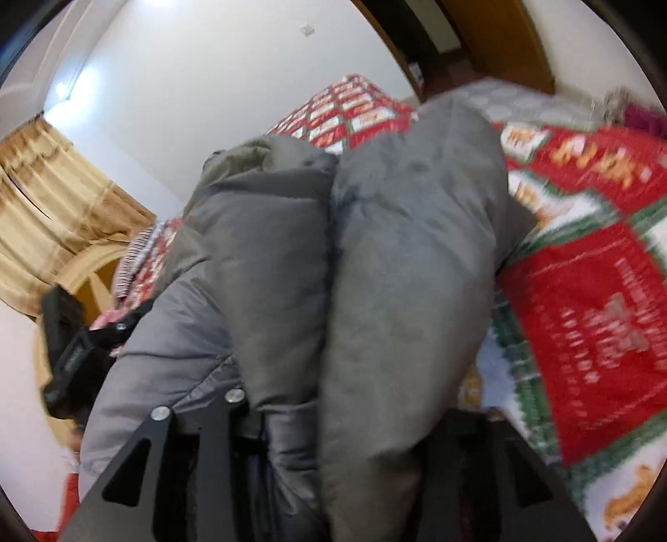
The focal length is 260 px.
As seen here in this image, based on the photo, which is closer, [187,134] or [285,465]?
[285,465]

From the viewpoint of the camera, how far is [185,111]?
64.98 inches

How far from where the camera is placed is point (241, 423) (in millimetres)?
68

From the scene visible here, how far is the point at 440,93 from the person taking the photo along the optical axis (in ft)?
5.234

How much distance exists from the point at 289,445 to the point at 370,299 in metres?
0.051

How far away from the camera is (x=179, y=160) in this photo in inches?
79.21

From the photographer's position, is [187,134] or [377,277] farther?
[187,134]

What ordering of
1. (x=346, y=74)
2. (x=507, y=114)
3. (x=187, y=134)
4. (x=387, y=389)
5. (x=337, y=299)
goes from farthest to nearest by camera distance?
(x=187, y=134) → (x=346, y=74) → (x=507, y=114) → (x=337, y=299) → (x=387, y=389)

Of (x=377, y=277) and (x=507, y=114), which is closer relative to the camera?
(x=377, y=277)

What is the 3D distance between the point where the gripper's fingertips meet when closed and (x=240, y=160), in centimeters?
13.2

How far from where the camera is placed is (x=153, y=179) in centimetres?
210.0

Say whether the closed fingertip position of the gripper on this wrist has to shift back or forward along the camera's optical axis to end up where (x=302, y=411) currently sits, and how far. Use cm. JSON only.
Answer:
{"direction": "back", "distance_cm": 5.6}

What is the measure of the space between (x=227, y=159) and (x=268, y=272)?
0.117 m

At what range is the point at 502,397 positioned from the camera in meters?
0.083

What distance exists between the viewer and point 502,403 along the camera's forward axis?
3.21 inches

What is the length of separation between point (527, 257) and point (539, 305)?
31 millimetres

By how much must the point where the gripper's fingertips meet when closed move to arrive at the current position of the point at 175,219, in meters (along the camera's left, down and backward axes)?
(0.943, -0.451, -1.231)

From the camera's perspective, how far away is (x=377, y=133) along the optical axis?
1.013 feet

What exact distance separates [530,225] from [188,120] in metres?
2.577

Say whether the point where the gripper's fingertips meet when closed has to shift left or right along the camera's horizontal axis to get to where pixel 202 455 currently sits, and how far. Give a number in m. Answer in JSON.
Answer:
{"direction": "left", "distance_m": 0.032}

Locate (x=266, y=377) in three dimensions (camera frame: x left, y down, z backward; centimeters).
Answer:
(1.9, 2.9, -7.5)

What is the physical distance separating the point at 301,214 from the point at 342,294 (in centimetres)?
3.6

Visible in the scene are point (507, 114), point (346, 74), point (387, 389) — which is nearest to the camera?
point (387, 389)

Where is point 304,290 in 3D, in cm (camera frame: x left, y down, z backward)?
(0.7, 0.2, -8.5)

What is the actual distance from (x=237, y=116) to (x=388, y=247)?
236.2cm

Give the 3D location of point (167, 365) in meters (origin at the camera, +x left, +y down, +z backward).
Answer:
(0.073, 0.037, -0.097)

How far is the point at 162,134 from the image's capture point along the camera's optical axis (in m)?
1.772
